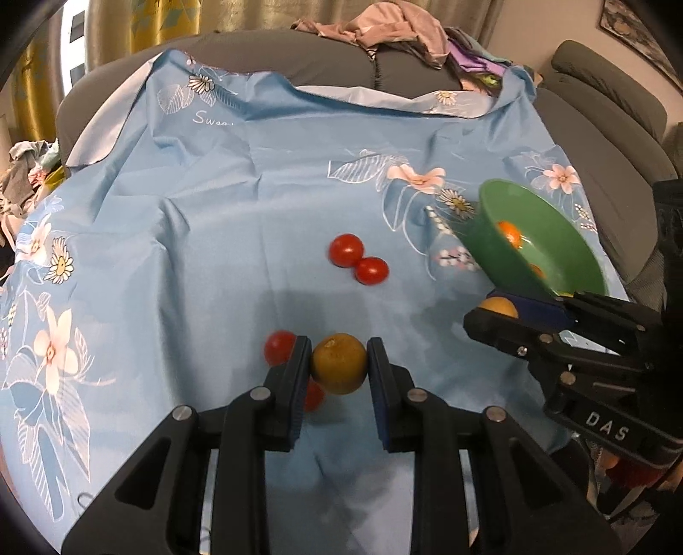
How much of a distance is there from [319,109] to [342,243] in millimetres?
415

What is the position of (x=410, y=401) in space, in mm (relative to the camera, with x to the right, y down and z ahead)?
(21, 38, 73)

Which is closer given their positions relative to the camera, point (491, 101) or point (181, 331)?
point (181, 331)

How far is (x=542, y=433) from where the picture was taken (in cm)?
15.9

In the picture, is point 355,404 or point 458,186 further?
point 458,186

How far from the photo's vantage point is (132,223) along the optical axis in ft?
0.651

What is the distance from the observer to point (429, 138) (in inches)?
18.39

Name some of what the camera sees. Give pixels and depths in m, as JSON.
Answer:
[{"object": "yellow fruit", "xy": [337, 368], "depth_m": 0.101}]

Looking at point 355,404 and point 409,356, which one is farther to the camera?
point 409,356

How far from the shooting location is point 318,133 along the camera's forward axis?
16.13 inches

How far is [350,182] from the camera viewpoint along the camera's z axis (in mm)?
306

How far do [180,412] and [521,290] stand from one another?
0.249 metres

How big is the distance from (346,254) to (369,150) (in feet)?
0.817

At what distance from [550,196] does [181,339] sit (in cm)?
79.2

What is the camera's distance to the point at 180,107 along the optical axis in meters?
0.340

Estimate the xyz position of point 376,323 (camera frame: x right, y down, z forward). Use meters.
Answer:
(0.029, 0.037, 0.215)

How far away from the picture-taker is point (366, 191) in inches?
12.19

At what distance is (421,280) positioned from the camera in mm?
248
